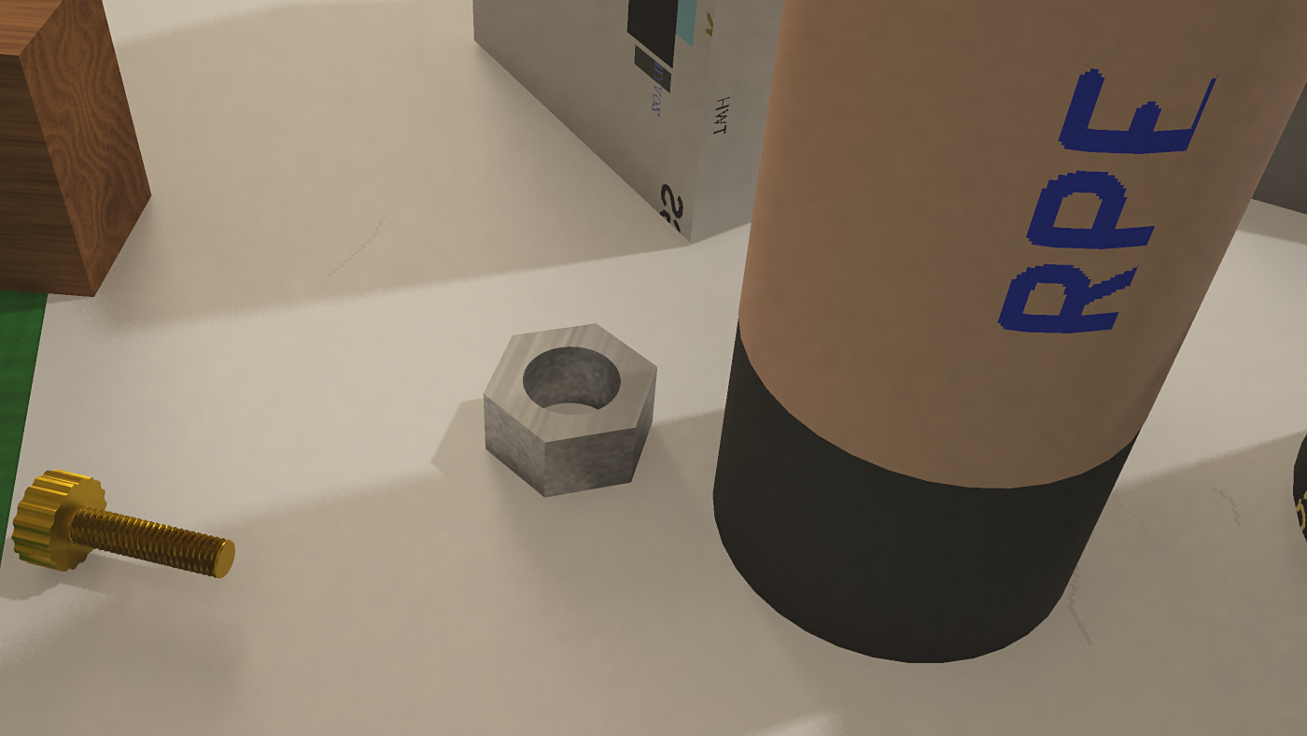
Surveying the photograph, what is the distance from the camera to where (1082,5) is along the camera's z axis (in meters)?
0.118

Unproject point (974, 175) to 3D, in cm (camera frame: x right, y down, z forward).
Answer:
(3.3, -2.0, 13.3)

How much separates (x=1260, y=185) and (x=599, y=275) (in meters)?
0.151

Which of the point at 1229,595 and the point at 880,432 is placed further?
the point at 1229,595

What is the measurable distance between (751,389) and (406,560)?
0.204 feet

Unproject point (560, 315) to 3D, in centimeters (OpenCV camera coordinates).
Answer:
(-1.8, -1.0, 24.3)

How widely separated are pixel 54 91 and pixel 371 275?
6.3 cm

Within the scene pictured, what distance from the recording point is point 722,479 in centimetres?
20.1

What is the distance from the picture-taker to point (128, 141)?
248mm

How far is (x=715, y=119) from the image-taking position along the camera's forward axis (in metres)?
0.242

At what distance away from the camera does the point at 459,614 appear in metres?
0.192

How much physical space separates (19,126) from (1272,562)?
0.220 meters

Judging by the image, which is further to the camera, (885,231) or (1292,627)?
(1292,627)

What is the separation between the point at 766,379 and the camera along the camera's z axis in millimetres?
173

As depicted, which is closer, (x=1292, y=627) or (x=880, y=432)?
(x=880, y=432)

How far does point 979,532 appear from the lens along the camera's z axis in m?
0.170

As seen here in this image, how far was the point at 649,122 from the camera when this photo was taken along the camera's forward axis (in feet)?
0.843
